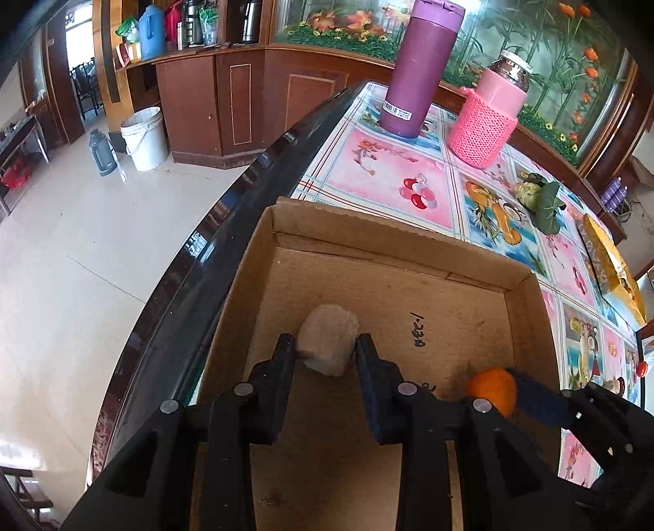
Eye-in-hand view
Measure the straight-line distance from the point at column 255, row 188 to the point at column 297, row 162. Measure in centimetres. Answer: 4.9 cm
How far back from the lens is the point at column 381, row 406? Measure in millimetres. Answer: 73 mm
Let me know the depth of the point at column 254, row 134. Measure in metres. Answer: 1.221 m
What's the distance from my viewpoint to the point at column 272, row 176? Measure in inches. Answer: 8.0 in
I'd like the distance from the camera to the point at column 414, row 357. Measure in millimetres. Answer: 138 mm
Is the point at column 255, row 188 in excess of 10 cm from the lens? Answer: yes
